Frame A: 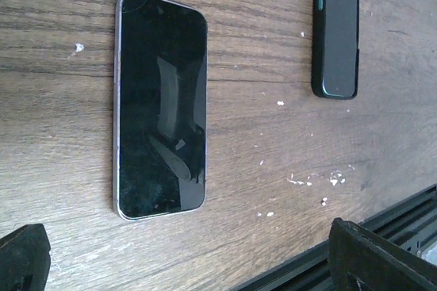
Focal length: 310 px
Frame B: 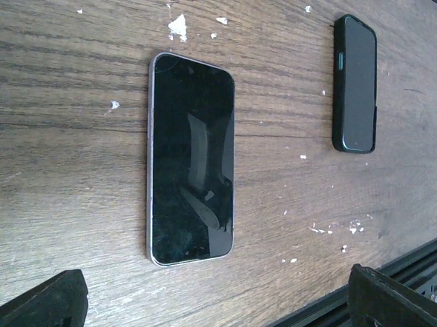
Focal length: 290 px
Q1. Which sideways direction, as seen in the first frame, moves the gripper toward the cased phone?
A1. right

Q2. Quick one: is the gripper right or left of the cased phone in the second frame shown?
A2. left

